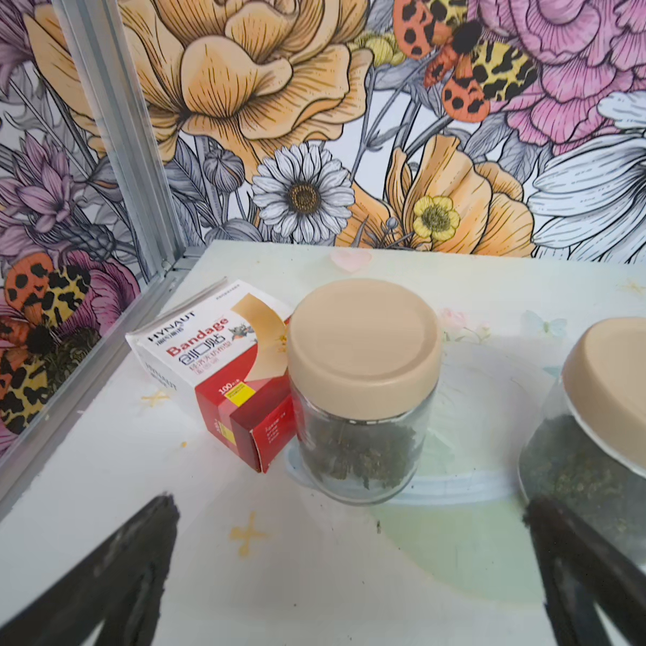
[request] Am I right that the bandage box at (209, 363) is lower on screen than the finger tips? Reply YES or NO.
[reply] NO
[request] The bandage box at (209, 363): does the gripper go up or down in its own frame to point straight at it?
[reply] down
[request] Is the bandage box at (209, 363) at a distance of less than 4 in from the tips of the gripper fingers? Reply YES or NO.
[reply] NO
